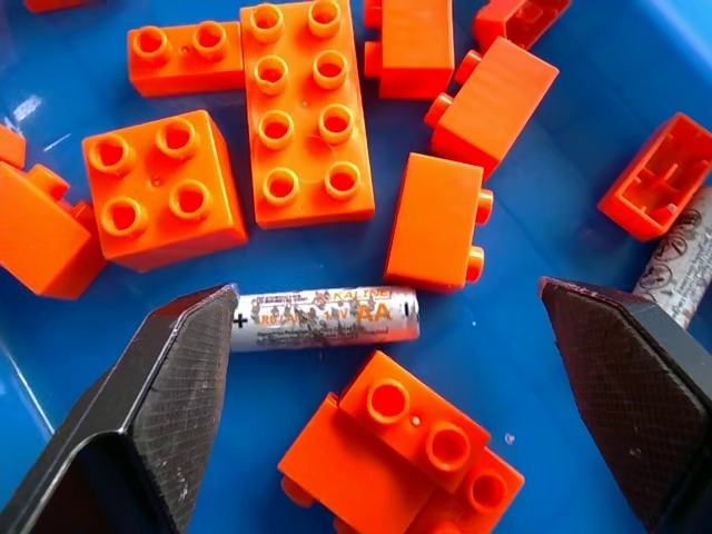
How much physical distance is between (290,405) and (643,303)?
0.081 metres

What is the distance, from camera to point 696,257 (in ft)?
0.372

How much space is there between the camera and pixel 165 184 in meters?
0.106

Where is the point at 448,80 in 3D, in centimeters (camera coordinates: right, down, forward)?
(2.7, -5.1, 12.0)

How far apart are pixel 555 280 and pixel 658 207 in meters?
0.051

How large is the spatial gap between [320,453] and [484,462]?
0.038 metres

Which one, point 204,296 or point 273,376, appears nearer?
point 204,296

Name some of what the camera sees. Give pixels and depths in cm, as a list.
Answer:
- three-stud brick (406, 451): 9.5 cm
- four-stud brick (162, 189): 10.6 cm
- small brick (439, 223): 10.9 cm
- AA battery (325, 318): 10.8 cm

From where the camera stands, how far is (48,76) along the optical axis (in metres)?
0.130

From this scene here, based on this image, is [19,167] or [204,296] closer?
[204,296]

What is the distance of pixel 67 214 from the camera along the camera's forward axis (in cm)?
10.7

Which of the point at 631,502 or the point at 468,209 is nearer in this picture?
the point at 631,502

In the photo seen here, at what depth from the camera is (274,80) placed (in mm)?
119

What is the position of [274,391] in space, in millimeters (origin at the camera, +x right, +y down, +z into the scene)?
(-19, 32, 112)

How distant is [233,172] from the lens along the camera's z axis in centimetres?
12.1

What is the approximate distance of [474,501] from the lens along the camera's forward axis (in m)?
0.099

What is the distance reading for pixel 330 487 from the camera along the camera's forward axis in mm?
98

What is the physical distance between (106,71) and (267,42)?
52 millimetres
